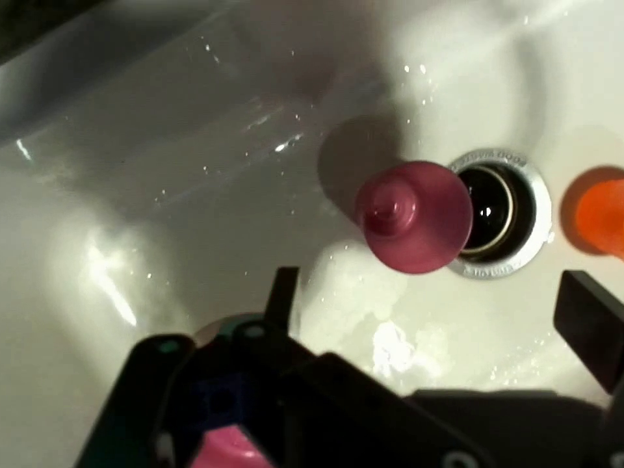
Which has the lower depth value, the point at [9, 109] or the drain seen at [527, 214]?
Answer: The point at [9, 109], it seems.
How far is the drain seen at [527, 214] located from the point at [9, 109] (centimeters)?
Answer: About 37.0 cm apart.
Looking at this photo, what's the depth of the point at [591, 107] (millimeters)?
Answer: About 388 mm.
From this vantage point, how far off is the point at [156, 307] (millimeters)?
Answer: 398 mm from the camera.
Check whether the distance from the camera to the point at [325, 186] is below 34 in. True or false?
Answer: True
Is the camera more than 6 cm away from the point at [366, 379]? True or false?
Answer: True
